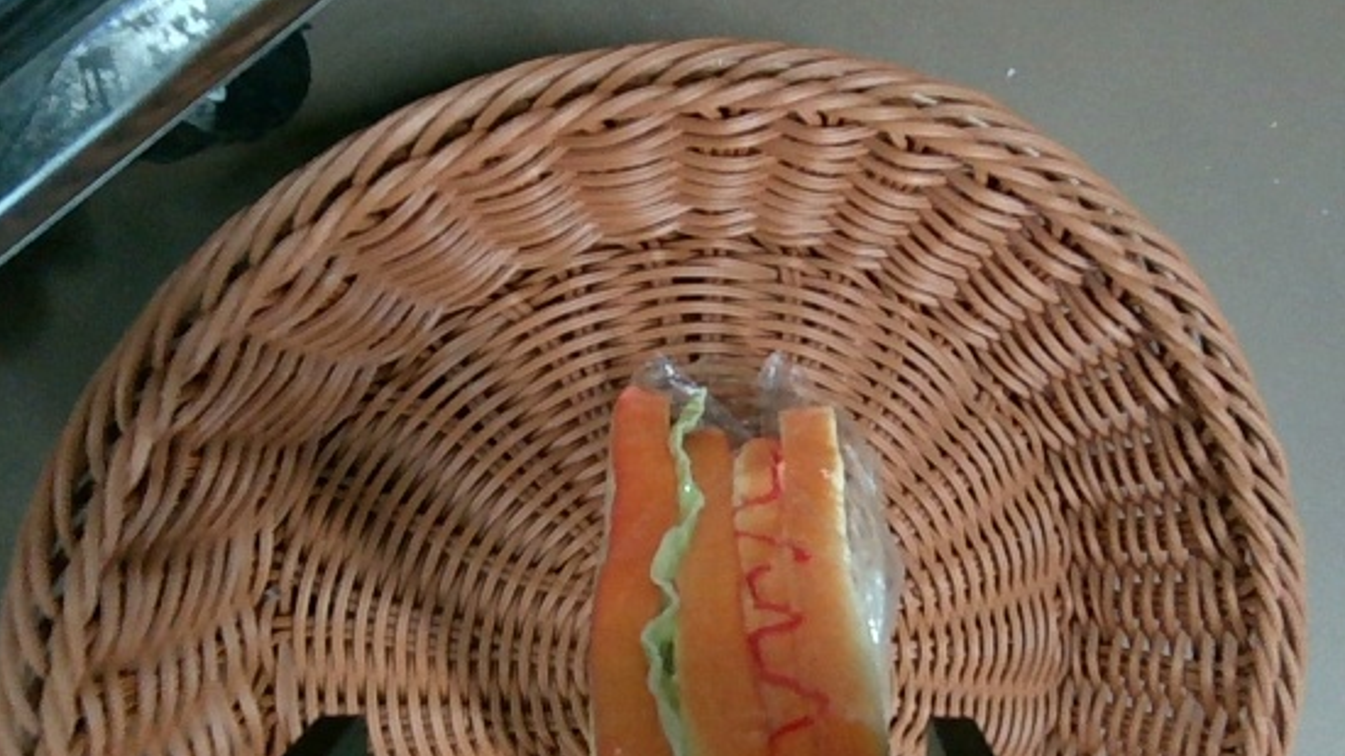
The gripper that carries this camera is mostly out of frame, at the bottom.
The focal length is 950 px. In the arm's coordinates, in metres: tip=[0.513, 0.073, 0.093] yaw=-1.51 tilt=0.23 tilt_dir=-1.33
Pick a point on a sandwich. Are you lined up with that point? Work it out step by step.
Sandwich: pixel (744, 666)
Where the gripper would land: (655, 737)
Error right in the image ≈ 0.014 m
Error up in the image ≈ 0.016 m
Image right, in the arm's axes = (cos(yaw), sin(yaw)) = (cos(-1.51), sin(-1.51)) = (0.061, -0.998)
Image up, in the arm's axes = (-sin(yaw), cos(yaw)) = (0.998, 0.061)
Move = error right × image right + error up × image up = 0.014 × (0.061, -0.998) + 0.016 × (0.998, 0.061) = (0.017, -0.013) m
New position = tip + move = (0.513, 0.073) + (0.017, -0.013) = (0.530, 0.060) m
Distance to move = √(0.017² + (-0.013)²) = 0.021 m
Lined up (within 0.02 m)? 0.021 ≥ 0.02, so no
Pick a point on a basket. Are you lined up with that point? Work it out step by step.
Basket: pixel (304, 495)
Where the gripper would land: (655, 737)
Error right in the image ≈ -0.069 m
Error up in the image ≈ 0.032 m
Image right, in the arm's axes = (cos(yaw), sin(yaw)) = (cos(-1.51), sin(-1.51)) = (0.061, -0.998)
Image up, in the arm's axes = (-sin(yaw), cos(yaw)) = (0.998, 0.061)
Move = error right × image right + error up × image up = -0.069 × (0.061, -0.998) + 0.032 × (0.998, 0.061) = (0.028, 0.071) m
New position = tip + move = (0.513, 0.073) + (0.028, 0.071) = (0.541, 0.144) m
Distance to move = √(0.028² + 0.071²) = 0.076 m
Lined up (within 0.02 m)? 0.076 ≥ 0.02, so no
